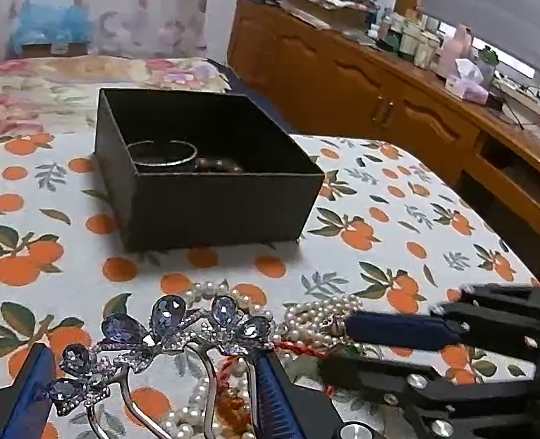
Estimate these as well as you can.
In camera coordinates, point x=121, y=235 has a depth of 0.259 meters.
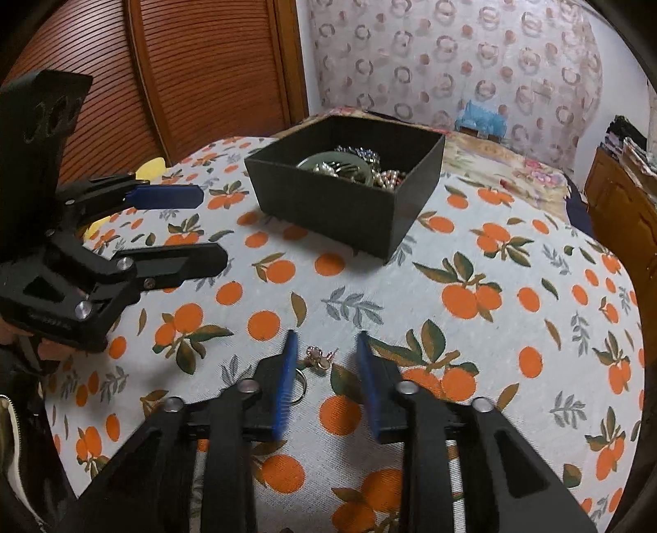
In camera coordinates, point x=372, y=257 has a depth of 0.178 meters.
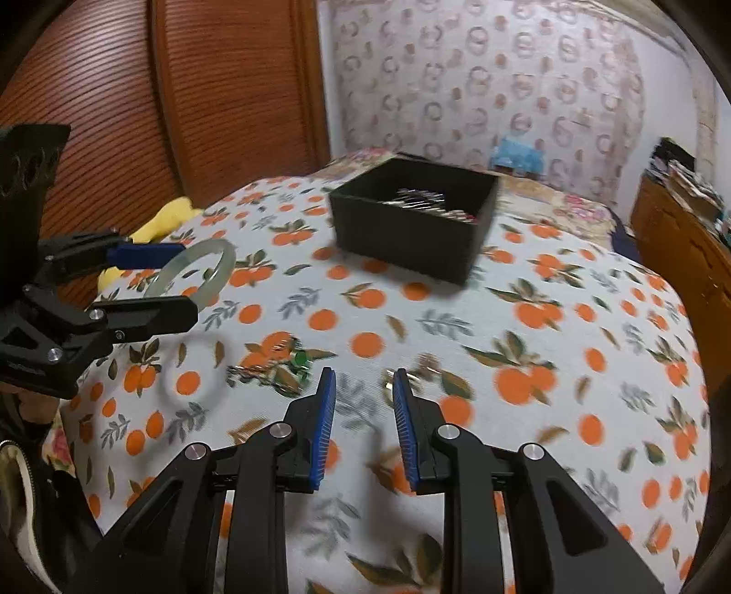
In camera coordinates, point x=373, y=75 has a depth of 1.589 meters.
